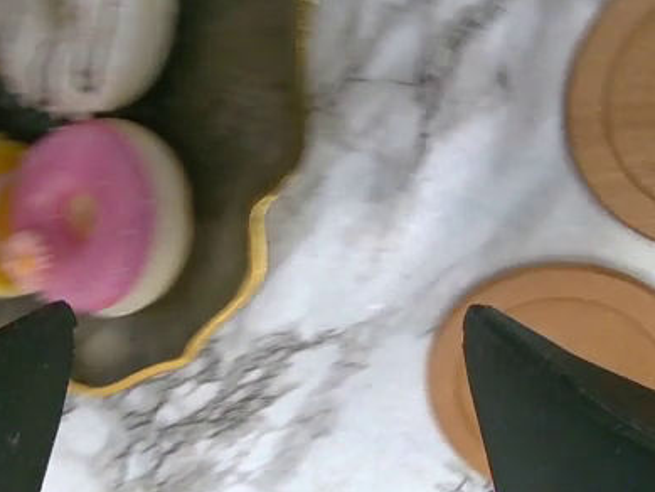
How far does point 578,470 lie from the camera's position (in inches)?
3.62

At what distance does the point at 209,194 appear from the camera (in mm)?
222

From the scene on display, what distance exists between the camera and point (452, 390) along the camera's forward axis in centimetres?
23.8

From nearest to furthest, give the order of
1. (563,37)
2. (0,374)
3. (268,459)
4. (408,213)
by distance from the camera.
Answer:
(0,374) < (563,37) < (408,213) < (268,459)

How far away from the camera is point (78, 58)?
0.204m

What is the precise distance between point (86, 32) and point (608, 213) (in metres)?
0.172

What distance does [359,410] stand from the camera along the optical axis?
0.846 ft

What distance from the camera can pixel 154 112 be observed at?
0.232 m

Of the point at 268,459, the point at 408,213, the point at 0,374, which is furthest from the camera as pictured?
the point at 268,459

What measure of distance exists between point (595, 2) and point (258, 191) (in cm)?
11.4

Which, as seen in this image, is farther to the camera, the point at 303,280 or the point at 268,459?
the point at 268,459

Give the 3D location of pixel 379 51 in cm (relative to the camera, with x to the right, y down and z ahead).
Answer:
(1.7, -6.3, 21.5)

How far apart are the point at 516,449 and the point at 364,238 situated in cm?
12.6

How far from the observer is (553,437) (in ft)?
0.329

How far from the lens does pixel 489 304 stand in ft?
0.742

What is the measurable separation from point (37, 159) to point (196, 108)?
2.23 inches

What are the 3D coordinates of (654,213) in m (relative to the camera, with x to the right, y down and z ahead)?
(0.098, -0.010, 0.201)

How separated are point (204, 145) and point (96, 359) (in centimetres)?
9.1

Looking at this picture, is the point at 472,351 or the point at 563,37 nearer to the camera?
the point at 472,351

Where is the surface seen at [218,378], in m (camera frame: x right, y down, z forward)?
(-0.045, 0.055, 0.272)

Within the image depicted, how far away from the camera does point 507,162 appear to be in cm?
21.4

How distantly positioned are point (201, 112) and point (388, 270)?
0.085m

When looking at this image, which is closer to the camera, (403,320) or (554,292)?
(554,292)
